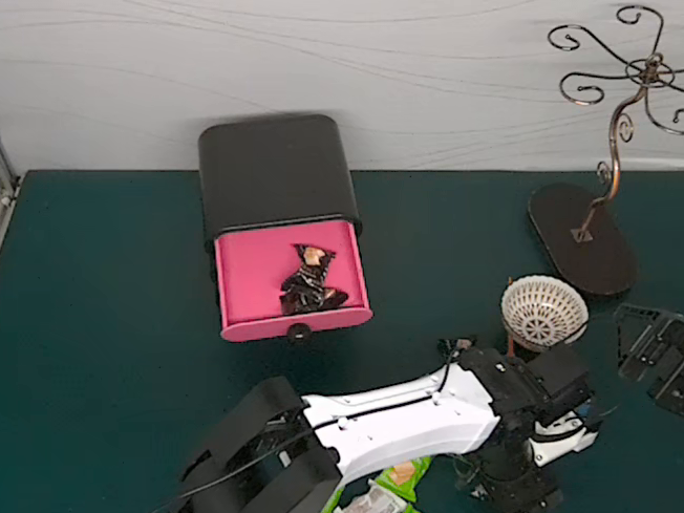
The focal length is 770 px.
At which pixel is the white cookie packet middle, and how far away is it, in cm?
(377, 506), 87.5 cm
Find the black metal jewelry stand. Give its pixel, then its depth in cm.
(597, 262), 111.0 cm
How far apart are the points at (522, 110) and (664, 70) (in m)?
0.288
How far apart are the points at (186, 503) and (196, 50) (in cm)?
71.2
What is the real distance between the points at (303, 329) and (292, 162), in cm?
26.1
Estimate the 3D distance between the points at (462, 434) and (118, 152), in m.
0.813
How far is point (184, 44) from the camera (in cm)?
109.1
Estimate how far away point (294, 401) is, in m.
0.557
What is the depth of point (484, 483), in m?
0.795
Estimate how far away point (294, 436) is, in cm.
56.7
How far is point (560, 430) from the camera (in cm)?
78.7
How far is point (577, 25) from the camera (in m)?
0.955
